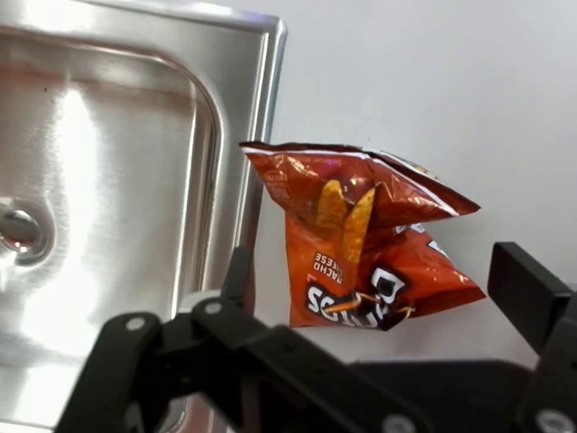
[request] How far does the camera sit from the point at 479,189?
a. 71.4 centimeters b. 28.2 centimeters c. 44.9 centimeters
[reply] b.
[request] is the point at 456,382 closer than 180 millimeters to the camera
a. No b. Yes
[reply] b.
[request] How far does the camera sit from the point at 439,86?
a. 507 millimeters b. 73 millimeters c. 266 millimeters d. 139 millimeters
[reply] c.
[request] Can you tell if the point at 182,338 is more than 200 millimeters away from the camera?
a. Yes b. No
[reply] b.
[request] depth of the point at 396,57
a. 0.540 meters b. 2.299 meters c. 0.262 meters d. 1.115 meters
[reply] c.
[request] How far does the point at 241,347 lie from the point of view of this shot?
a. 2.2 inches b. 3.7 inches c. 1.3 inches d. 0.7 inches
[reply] b.
